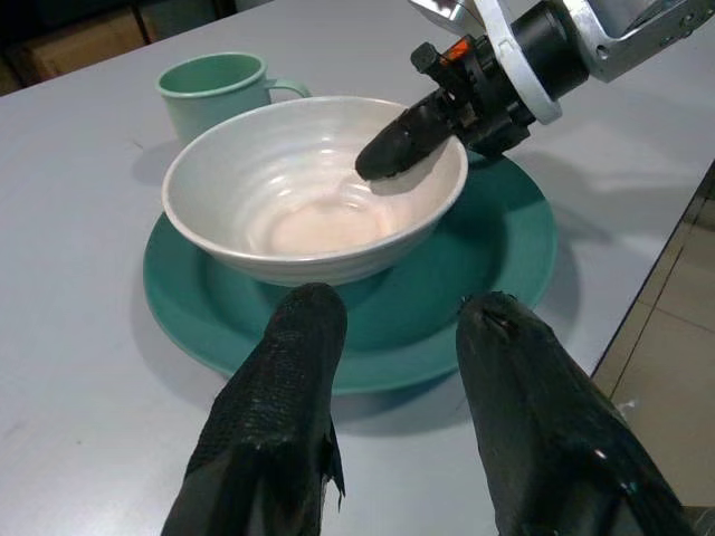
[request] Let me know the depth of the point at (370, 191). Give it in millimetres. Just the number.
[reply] 284
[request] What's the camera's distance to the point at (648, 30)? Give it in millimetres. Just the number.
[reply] 191
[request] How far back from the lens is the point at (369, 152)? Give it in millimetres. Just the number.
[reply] 266
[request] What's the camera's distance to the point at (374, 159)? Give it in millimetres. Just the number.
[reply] 263
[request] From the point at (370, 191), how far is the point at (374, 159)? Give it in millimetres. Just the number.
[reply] 26
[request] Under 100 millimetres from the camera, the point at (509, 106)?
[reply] no
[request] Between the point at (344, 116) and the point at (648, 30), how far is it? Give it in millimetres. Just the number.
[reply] 160
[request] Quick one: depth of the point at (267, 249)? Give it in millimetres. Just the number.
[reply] 265
